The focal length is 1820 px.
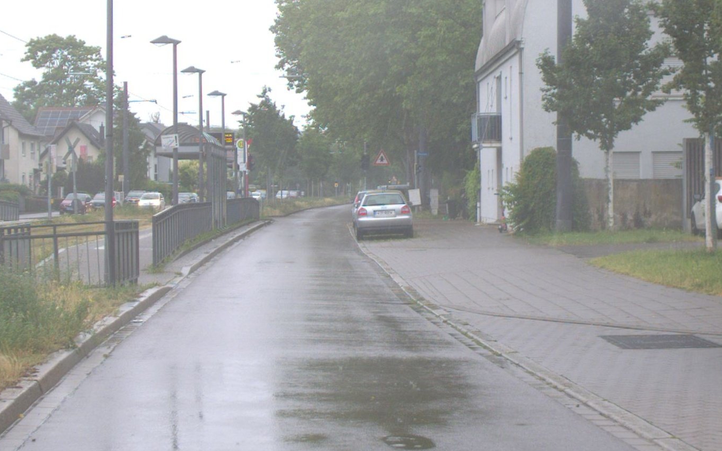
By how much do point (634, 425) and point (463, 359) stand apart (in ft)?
15.8

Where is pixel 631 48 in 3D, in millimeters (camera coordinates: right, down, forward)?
(6662, -4330, 45075)

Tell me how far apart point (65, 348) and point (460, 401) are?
3.97 m

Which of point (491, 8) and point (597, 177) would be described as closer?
point (597, 177)

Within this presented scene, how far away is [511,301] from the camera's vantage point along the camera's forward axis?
2381 centimetres

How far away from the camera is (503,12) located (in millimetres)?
66255

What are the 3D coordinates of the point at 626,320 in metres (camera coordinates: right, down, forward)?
(2.94, 1.05, 20.26)

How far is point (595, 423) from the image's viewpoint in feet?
38.3

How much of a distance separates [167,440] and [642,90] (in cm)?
3641

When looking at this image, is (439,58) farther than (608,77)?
Yes

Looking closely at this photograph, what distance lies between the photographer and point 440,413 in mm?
11923

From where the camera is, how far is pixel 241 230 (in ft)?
179

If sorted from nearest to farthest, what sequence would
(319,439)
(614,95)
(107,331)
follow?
(319,439)
(107,331)
(614,95)

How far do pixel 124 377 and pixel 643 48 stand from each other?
108 feet

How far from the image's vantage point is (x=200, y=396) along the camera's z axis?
43.1ft

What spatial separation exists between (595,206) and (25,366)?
37.8 metres

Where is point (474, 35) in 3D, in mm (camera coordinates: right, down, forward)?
(4577, -7635, 73930)

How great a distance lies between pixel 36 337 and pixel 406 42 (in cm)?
6022

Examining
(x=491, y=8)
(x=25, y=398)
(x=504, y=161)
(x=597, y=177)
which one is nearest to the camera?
(x=25, y=398)

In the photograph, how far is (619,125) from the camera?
4577cm

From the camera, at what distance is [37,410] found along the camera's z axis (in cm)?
1201

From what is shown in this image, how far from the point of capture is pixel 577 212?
161 feet
